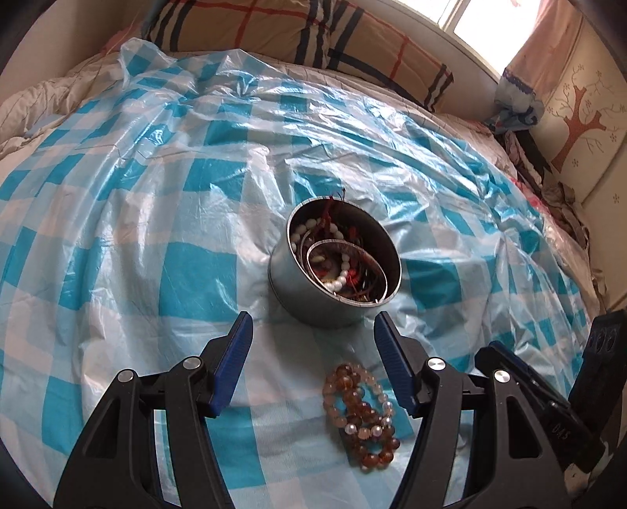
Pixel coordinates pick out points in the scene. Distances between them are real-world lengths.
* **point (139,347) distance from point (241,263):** 3.9 in
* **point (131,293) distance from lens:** 5.1 in
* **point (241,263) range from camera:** 7.1 in
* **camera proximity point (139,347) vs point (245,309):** point (139,347)
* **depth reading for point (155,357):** 4.6 in
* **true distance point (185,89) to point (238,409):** 22.3 in
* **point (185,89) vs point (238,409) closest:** point (238,409)
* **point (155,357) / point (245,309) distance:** 2.8 in
